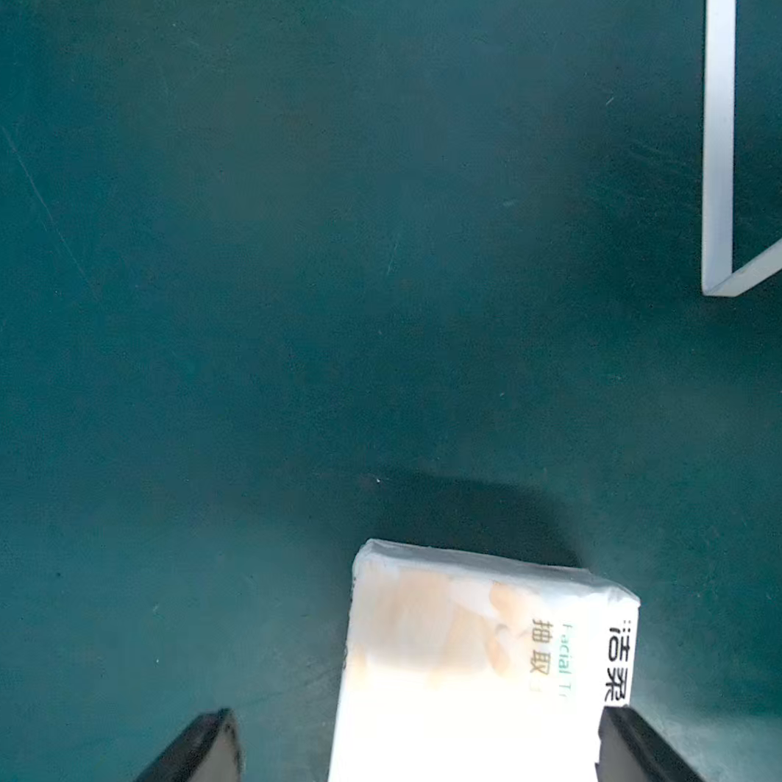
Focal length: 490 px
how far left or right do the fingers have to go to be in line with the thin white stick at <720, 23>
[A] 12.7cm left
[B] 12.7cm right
B
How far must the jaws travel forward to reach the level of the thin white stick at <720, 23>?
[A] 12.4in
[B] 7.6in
B
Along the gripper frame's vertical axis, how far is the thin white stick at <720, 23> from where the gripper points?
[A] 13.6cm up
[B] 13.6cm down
A
